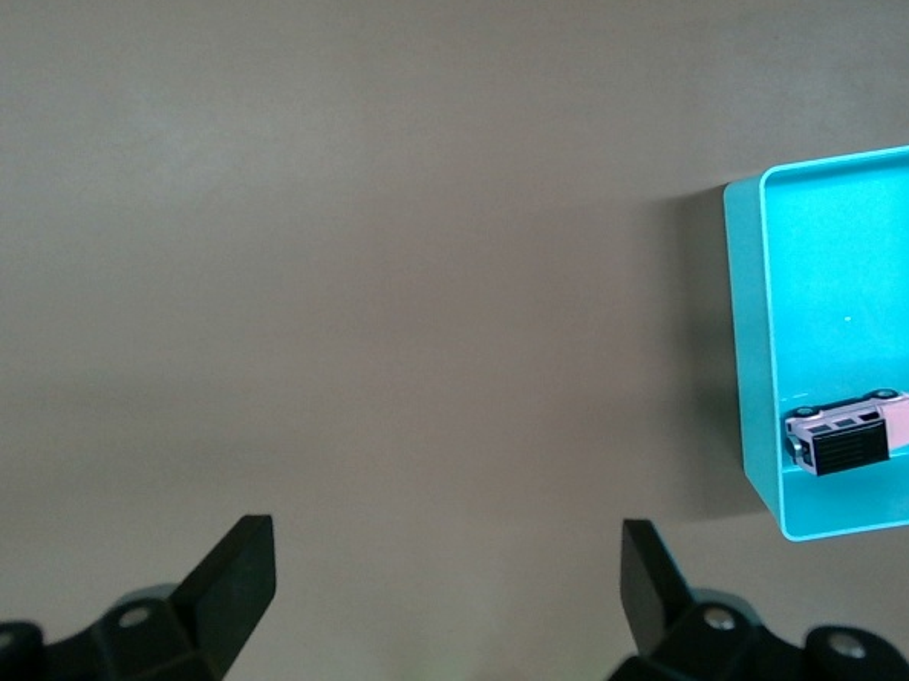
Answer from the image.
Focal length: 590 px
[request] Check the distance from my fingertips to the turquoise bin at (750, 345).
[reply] Approx. 17.7in
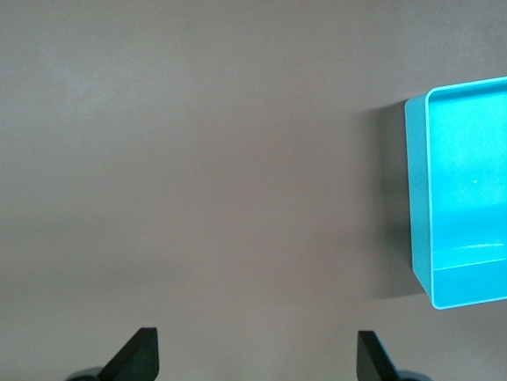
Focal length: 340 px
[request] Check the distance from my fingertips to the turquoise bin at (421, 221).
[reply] Approx. 17.2in
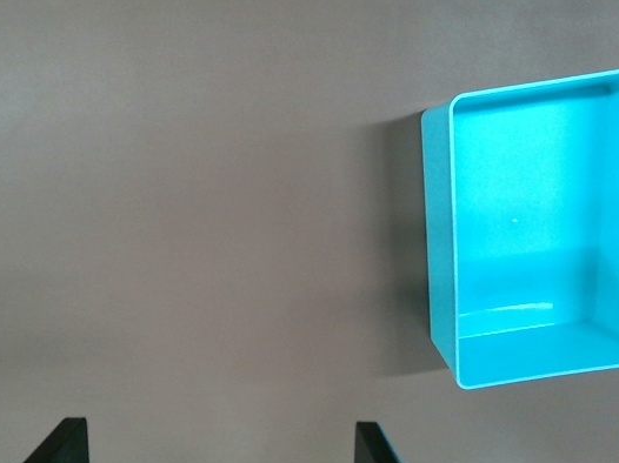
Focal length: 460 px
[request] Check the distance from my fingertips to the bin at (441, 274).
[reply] Approx. 17.3in
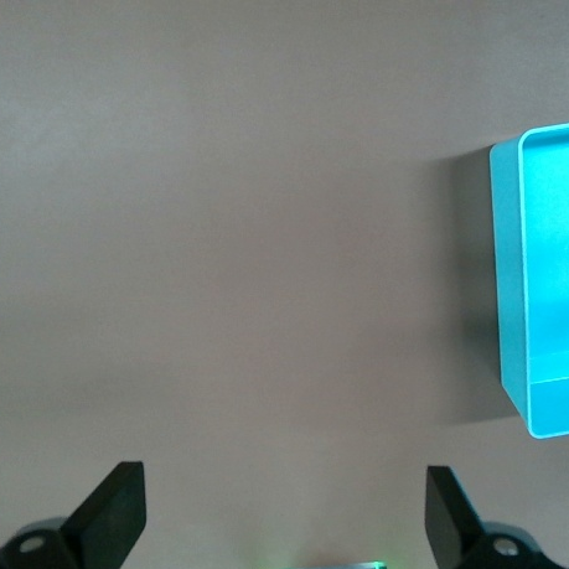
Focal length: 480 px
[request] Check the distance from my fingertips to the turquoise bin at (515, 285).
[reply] Approx. 16.5in
